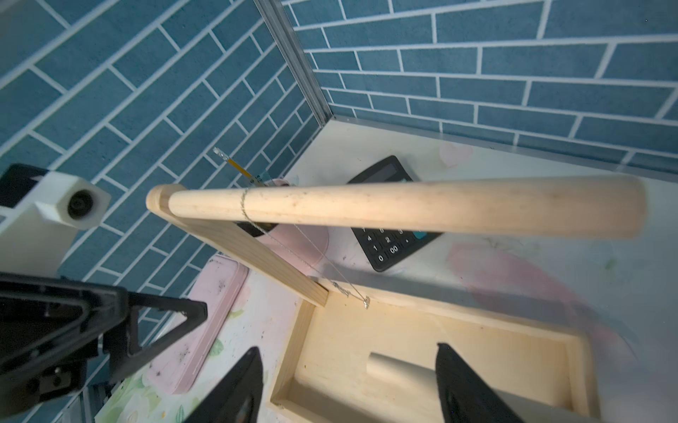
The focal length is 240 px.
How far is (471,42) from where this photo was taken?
30.9 cm

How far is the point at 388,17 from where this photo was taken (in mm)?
347

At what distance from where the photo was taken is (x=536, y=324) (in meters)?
0.226

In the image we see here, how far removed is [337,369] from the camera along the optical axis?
303 millimetres

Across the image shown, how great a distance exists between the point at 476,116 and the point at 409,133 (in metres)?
0.115

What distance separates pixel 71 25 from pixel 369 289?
489mm

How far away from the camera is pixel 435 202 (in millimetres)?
85

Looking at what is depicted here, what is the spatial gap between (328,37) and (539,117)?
0.367 m

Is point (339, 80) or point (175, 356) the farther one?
point (339, 80)

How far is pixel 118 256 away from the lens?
1.361 feet

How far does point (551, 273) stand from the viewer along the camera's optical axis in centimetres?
27.1

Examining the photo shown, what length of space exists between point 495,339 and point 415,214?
25.3cm

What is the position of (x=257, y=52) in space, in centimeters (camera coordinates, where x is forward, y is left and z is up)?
(46.6, 16.6, 30.5)

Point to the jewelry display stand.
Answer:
[477, 318]

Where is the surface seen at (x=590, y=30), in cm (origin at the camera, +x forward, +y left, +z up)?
(23.8, -24.8, 17.7)

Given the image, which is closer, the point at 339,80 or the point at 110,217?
the point at 110,217

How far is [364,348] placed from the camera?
30.3cm

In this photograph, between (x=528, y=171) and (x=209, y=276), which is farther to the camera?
(x=209, y=276)

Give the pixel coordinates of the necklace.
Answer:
(250, 219)
